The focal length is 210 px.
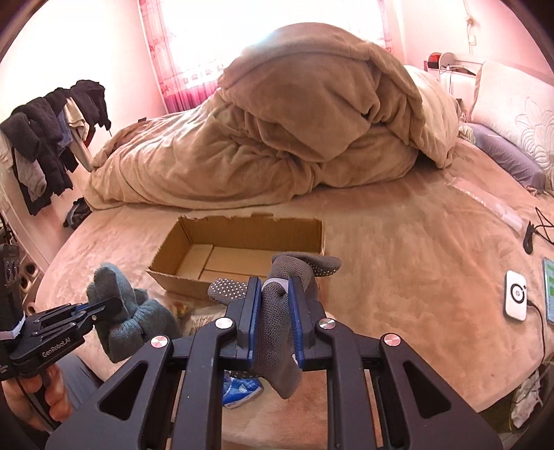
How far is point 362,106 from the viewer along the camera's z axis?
0.312 m

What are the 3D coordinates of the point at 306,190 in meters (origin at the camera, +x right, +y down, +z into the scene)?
(0.073, -0.081, 0.467)

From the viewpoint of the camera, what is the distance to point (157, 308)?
0.190 meters

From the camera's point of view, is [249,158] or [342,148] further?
[249,158]

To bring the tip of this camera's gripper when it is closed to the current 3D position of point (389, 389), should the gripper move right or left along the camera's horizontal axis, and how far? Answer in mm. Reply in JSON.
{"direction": "right", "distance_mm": 37}

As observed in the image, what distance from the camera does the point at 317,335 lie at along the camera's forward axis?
0.078m

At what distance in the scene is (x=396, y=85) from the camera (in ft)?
0.933

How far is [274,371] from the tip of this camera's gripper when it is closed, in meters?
0.054

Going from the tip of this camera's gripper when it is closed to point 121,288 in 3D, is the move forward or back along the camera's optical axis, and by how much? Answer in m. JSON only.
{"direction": "forward", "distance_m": 0.041}

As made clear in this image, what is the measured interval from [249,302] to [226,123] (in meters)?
0.448

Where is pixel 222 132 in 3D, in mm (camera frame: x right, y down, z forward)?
(-115, -213, 437)

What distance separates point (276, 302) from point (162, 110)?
328.3 cm

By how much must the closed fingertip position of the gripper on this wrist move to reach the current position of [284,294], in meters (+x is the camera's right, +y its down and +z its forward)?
(0.005, 0.005, -0.003)

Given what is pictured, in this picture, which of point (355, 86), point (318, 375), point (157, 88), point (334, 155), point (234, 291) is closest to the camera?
point (234, 291)

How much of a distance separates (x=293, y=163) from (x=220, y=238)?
9.39 inches

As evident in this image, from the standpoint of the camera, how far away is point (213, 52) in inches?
75.67

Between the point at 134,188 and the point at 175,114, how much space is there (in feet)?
1.529

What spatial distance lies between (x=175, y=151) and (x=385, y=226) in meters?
0.515

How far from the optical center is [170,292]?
0.321 metres

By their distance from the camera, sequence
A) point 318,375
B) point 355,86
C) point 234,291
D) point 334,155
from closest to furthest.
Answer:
point 234,291 → point 318,375 → point 355,86 → point 334,155

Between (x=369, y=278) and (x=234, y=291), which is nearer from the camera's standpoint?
(x=234, y=291)

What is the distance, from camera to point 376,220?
37.9 centimetres

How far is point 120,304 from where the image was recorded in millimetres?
154

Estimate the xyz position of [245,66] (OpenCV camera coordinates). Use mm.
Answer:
(-47, -263, 277)

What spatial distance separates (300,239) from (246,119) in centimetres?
30.2

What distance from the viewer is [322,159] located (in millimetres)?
420
